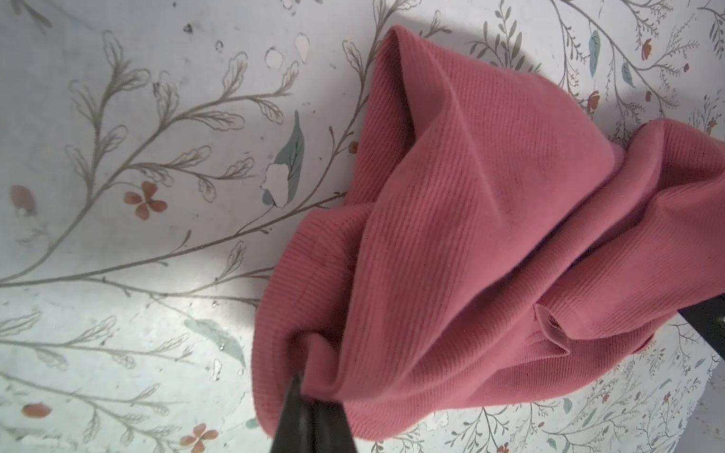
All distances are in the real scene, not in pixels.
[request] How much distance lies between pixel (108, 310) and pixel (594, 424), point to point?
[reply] 42.5 centimeters.
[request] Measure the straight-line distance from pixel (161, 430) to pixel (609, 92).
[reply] 28.1 centimeters.
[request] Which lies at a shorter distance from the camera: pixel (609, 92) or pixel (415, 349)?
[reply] Pixel (415, 349).
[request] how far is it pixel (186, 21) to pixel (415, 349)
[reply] 11.4 centimeters.
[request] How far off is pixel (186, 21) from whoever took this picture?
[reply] 8.7 centimeters.
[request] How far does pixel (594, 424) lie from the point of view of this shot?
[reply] 35.2 centimeters.
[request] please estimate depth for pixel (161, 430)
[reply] 12.3 centimeters.
